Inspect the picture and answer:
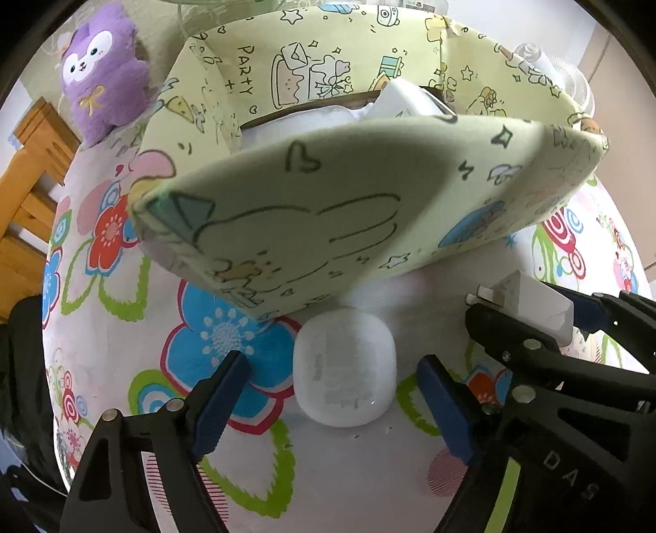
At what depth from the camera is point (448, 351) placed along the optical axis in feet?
0.389

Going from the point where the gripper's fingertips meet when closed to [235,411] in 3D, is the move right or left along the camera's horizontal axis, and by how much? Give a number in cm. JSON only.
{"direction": "left", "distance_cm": 4.8}

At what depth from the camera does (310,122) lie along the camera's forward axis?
0.157m

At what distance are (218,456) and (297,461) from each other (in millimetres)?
43

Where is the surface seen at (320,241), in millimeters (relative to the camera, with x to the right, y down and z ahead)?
(-2, -11, 60)

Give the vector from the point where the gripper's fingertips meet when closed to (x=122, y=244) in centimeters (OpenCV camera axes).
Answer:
(-15.7, -6.6, 1.0)

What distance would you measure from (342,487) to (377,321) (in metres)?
0.089

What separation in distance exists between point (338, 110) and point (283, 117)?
0.144ft

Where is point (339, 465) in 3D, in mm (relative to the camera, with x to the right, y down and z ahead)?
(4, 89, 102)

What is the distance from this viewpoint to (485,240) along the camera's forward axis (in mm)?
115

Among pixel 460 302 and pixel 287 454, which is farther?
pixel 460 302

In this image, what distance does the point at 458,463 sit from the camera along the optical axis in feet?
0.326

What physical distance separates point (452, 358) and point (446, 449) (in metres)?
0.051

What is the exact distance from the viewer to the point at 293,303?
10.5cm

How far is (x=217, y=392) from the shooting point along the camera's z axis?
0.262ft

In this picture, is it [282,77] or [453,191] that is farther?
[282,77]

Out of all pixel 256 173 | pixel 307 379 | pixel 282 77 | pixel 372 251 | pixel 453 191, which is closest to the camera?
pixel 256 173

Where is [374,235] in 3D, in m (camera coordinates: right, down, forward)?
(0.012, -0.014, 0.067)

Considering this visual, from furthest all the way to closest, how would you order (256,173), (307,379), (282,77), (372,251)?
(282,77)
(307,379)
(372,251)
(256,173)

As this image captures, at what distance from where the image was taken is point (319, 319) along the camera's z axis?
110 millimetres

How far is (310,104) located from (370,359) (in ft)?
0.587

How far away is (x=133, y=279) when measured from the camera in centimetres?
13.2

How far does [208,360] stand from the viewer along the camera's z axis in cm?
11.8

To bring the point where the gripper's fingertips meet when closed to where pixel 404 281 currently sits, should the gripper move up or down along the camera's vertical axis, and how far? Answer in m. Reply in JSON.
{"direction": "up", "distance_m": 0.037}

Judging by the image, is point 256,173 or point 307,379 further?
point 307,379

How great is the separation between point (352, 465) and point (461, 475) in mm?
64

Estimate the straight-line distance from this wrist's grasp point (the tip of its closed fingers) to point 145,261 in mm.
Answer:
134
